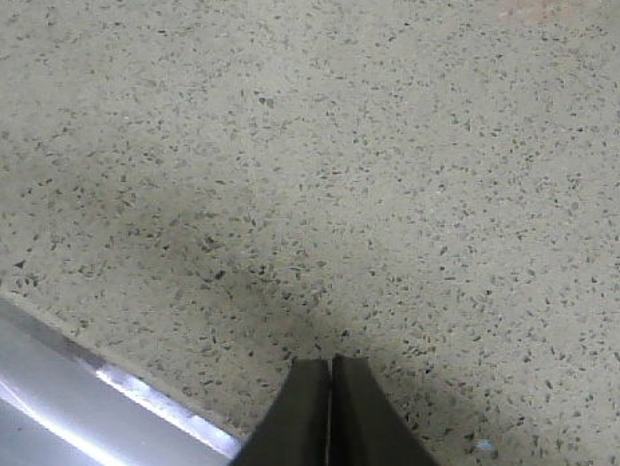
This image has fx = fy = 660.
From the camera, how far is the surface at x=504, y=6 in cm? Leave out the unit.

31.4

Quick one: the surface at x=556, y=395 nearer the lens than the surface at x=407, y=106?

Yes

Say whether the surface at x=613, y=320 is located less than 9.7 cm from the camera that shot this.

No

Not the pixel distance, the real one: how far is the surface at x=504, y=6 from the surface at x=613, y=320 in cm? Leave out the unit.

16.3

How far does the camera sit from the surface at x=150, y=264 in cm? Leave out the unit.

22.5

